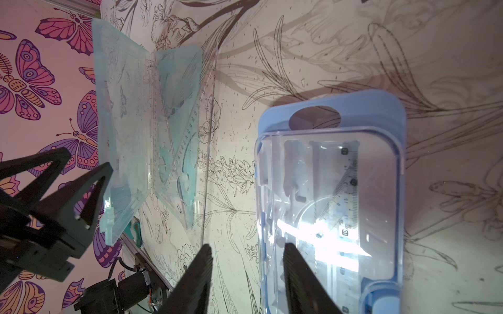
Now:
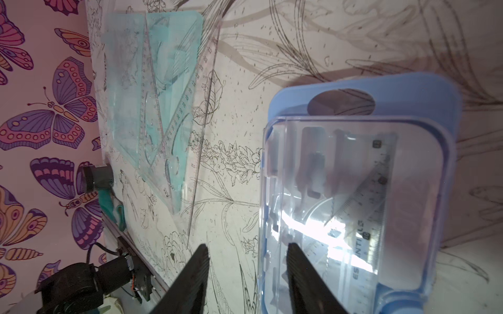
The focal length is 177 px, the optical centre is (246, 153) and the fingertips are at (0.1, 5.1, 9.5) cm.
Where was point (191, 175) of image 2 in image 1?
[199, 189]
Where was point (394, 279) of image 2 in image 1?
[373, 270]
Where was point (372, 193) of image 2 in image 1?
[347, 194]
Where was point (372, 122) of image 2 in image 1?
[338, 133]
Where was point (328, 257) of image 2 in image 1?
[317, 255]
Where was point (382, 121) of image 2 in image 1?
[346, 132]
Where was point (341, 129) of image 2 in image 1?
[314, 141]
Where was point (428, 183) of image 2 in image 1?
[387, 182]
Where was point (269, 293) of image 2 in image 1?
[271, 295]
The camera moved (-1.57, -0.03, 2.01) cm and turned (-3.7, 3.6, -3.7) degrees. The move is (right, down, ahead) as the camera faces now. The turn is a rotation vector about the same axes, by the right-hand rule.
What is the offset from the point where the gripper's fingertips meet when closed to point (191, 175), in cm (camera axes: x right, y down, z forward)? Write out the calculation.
Match in image 1: (199, 189)
Lens distortion: small
With the camera's turn undone = (199, 189) rotated by (3.7, -3.6, 3.7) degrees = (186, 174)
Shift in x = 186 - 191 = -5 px, too small to triangulate
Depth ≈ 24.8 cm
Right of the camera ≈ -7.8 cm
Down from the camera ≈ 2.8 cm
From the fingertips = (right, down, depth) - fingertips = (-7.8, 2.8, 24.8) - (0.1, 5.1, 9.5) = (-7.9, -2.3, 15.3) cm
Between the fingers? no
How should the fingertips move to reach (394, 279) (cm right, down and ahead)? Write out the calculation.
Match in image 1: (373, 270)
Lens distortion: small
With the camera's turn undone = (373, 270) rotated by (3.7, -3.6, 3.7) degrees = (346, 257)
Shift in x = 346 - 394 = -48 px
Pixels from centre = 346 - 246 = 100 px
Depth = (focal length × move right - pixels from centre × move ahead) / shift = (177 × (-1.57) - 100 × 2.01) / (-48) = (-277.89 - 201) / (-48) = -478.89 / (-48) = 10.0 cm
Right of the camera ≈ 8.4 cm
Down from the camera ≈ 6.6 cm
From the fingertips = (right, down, depth) - fingertips = (8.4, 6.6, 10.0) - (0.1, 5.1, 9.5) = (8.3, 1.5, 0.5) cm
Between the fingers? no
